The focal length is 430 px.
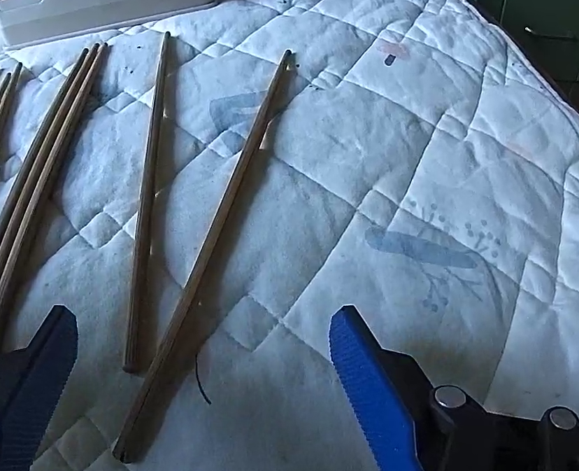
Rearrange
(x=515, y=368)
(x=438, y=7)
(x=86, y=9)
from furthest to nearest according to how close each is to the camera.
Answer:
(x=438, y=7), (x=86, y=9), (x=515, y=368)

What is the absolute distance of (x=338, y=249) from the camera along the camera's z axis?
0.567 ft

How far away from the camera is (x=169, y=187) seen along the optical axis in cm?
19.0

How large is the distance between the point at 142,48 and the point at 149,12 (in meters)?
0.05

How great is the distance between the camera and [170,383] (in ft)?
0.45

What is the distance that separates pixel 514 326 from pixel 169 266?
14.0 centimetres

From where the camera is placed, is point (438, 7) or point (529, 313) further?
point (438, 7)

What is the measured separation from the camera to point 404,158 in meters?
0.20

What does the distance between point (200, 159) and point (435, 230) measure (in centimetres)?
11.4

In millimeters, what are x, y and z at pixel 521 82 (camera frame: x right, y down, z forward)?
(161, -95, 247)

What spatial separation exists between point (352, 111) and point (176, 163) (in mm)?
97

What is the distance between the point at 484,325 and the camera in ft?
0.50

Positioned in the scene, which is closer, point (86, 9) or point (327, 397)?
point (327, 397)

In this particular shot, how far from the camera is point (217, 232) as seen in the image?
0.17 meters

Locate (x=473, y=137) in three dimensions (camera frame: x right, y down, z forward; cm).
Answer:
(10.1, -4.9, 21.3)

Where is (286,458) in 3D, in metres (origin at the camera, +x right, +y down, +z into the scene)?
(0.002, 0.071, 0.125)

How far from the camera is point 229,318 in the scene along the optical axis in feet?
0.51

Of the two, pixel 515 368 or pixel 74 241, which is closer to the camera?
pixel 515 368

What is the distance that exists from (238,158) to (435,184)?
0.09m

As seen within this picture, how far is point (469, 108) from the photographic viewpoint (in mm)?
228

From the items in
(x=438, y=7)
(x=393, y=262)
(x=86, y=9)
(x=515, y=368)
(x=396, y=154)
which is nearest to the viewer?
(x=515, y=368)

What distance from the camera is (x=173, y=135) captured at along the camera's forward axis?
0.21m

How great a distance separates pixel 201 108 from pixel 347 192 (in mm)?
96
